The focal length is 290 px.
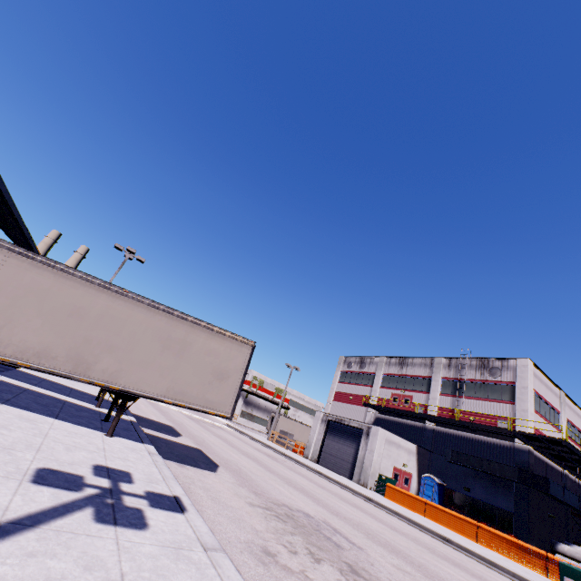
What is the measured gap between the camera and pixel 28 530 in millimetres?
3158

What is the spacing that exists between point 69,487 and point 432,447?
108 ft

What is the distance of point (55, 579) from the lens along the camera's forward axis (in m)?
2.66

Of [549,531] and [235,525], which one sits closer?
[235,525]

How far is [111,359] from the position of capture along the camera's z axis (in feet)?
28.0

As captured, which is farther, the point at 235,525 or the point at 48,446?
the point at 235,525

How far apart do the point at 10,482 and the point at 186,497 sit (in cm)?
303

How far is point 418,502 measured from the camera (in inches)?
805

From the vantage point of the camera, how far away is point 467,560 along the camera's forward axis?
40.8 feet

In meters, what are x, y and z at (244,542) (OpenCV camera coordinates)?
(-0.90, 4.93, 5.68)

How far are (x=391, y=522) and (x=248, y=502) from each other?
1032cm

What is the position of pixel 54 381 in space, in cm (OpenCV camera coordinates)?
(-1199, 463, 1473)

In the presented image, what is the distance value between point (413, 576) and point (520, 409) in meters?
24.3

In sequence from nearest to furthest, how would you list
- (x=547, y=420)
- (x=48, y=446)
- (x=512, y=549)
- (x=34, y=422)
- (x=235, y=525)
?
(x=48, y=446)
(x=235, y=525)
(x=34, y=422)
(x=512, y=549)
(x=547, y=420)

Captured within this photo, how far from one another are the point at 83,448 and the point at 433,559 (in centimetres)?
1200

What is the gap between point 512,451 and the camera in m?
24.3

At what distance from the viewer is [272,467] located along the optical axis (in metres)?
17.0

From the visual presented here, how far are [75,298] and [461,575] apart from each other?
15.1 metres

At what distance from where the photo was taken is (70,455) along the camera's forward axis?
5.79 m

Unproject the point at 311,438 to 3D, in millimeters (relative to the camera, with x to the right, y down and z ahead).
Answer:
(2300, 15999, 31312)

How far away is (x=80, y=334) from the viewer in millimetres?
8234

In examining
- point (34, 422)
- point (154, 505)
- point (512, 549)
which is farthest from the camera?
point (512, 549)

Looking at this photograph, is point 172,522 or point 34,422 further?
point 34,422
